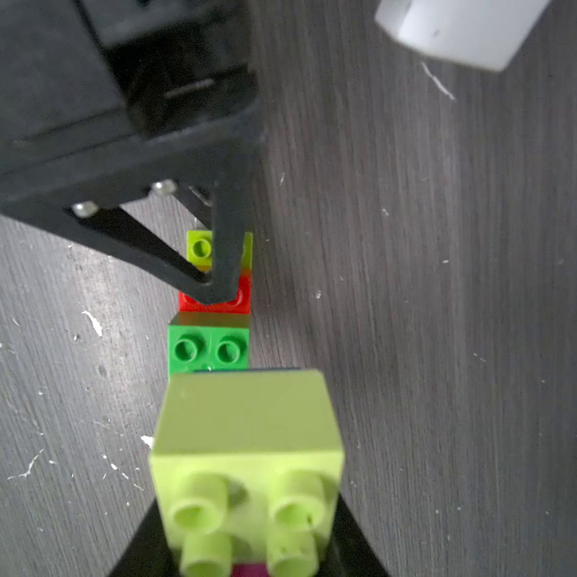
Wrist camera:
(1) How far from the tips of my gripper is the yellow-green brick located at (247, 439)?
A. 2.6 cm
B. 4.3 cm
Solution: B.
